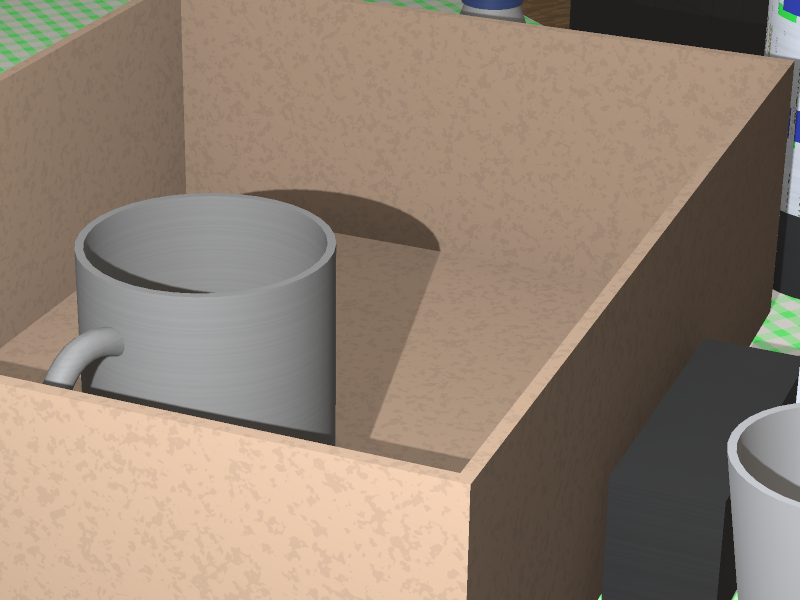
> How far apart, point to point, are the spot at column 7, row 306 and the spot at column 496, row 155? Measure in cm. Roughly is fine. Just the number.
24
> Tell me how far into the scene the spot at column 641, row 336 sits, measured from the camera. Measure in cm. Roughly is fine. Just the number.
76
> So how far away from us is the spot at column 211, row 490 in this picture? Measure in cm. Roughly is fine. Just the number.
64
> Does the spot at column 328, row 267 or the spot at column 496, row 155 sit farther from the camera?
spot at column 496, row 155
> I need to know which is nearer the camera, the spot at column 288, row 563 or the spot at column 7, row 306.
spot at column 288, row 563
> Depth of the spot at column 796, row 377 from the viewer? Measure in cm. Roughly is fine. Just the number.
81
